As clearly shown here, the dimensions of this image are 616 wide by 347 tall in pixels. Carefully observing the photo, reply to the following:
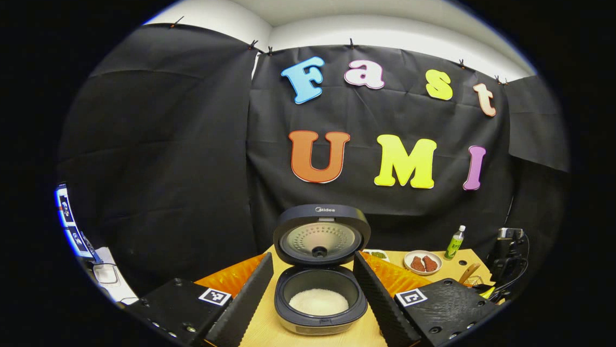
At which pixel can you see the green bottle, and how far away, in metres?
(454, 242), 0.485 metres

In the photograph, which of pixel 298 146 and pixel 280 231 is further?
pixel 298 146

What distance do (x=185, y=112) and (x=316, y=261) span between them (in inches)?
33.82

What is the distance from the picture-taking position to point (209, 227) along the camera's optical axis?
29.29 inches

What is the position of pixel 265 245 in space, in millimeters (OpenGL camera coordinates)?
(-289, -531, -1020)

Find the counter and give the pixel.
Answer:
(321, 346)

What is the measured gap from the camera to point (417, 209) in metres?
0.76

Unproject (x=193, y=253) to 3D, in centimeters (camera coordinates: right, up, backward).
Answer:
(-59.4, -44.8, -64.6)

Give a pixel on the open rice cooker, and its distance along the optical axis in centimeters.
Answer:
(321,292), 40.4 centimeters

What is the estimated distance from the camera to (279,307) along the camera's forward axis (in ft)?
0.88

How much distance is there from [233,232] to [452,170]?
1271mm

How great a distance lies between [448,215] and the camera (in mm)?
691

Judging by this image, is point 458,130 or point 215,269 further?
point 215,269

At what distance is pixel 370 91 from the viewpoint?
0.78 m

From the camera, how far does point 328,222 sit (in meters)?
0.32

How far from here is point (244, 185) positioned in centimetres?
93.8

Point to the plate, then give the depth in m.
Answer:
(423,262), 0.523 m

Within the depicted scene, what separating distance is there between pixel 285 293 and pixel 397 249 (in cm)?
75.4

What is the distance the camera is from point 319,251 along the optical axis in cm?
39.4

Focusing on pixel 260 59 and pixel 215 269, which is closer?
pixel 215 269

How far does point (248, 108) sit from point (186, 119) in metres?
0.40
